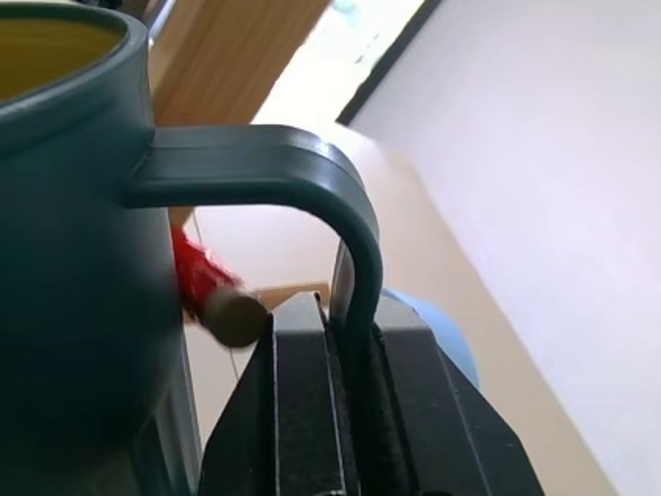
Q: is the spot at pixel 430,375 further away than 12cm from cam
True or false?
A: false
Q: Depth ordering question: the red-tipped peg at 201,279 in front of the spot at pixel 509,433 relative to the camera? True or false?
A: false
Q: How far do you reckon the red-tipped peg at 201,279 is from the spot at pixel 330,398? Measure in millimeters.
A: That's roughly 37mm.
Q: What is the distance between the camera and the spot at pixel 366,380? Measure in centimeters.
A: Around 7.4cm.
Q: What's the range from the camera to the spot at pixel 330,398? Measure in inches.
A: It's roughly 2.6in from the lens.
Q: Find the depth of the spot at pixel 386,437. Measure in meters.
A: I'd estimate 0.065m.
